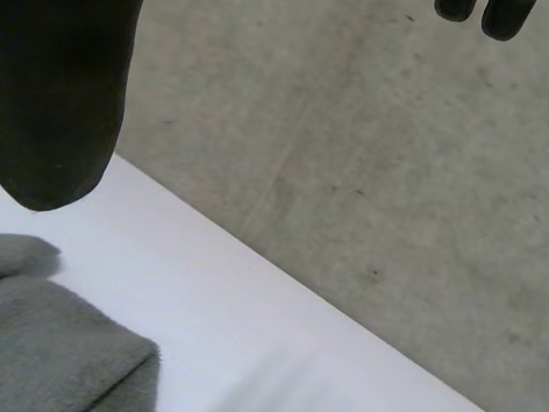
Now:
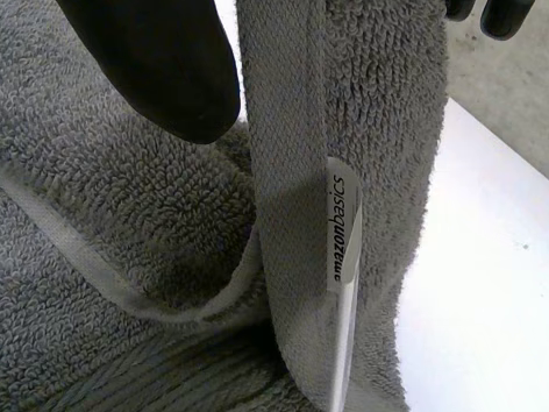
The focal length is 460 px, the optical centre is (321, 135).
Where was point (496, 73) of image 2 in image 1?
[399, 302]
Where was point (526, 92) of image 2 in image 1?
[427, 317]
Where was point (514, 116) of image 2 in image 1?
[422, 339]
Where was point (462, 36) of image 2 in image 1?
[364, 271]
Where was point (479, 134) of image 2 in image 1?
[396, 366]
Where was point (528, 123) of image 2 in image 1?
[435, 345]
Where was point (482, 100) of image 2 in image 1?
[391, 327]
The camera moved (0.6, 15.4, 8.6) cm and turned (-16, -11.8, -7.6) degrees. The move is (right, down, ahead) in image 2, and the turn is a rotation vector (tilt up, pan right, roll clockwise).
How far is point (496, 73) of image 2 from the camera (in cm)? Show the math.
Match in image 1: (399, 302)
Lens distortion: small
Without the rotation = (399, 302) rotated by (16, 11.8, 7.6) degrees = (479, 186)
Parallax in y = 186 - 73 = 113 px
Pixels from centre = 186 - 135 = 51 px
Depth = (focal length × move down - pixels from centre × move ahead) / parallax = (460 × 15.4 - 51 × 8.6) / 113 = (7084 - 438.6) / 113 = 6645.4 / 113 = 58.8 cm
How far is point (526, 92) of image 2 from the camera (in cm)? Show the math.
Match in image 1: (427, 317)
Lens distortion: small
Without the rotation = (427, 317) rotated by (16, 11.8, 7.6) degrees = (504, 205)
Parallax in y = 205 - 92 = 113 px
Pixels from centre = 205 - 135 = 70 px
Depth = (focal length × move down - pixels from centre × move ahead) / parallax = (460 × 15.4 - 70 × 8.6) / 113 = (7084 - 602) / 113 = 6482 / 113 = 57.4 cm
